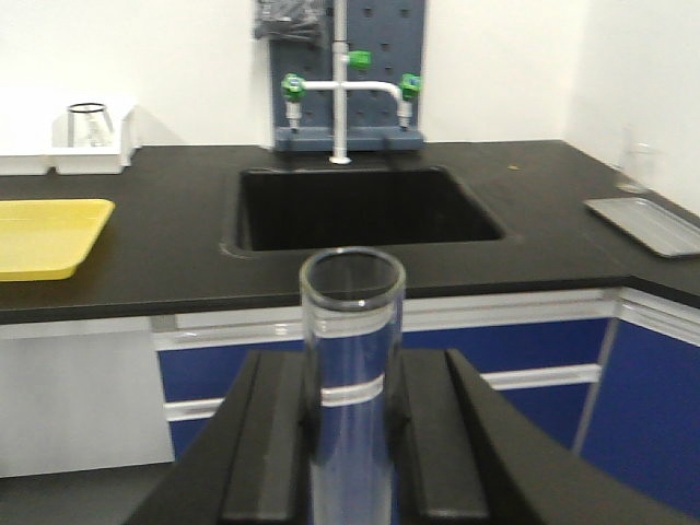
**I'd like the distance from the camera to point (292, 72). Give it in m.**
The depth is 1.356 metres.

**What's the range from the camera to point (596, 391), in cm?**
Roughly 103.5 centimetres.

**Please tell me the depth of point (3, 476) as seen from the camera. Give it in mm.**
1320 millimetres, roughly.

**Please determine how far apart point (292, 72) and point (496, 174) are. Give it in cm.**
It's about 56.2 centimetres.

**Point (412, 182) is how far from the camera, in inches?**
52.6 inches from the camera.

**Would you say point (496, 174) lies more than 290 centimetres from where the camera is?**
Nope

